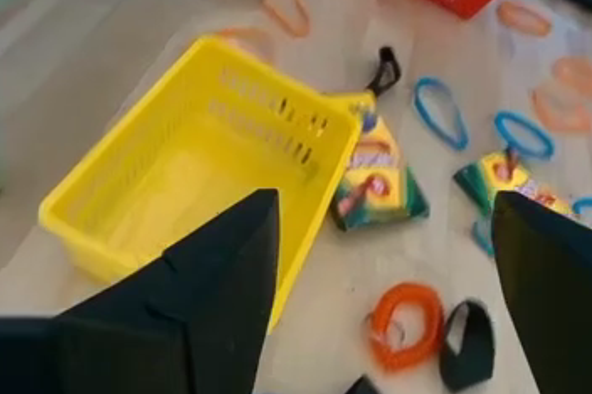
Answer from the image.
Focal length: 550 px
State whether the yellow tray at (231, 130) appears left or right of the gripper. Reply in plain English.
The yellow tray? left.
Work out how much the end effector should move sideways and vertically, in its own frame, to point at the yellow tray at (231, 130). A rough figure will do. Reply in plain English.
It's 8 cm to the left and 8 cm down in the gripper's frame.
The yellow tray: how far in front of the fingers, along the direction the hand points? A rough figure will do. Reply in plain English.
25 cm or so.
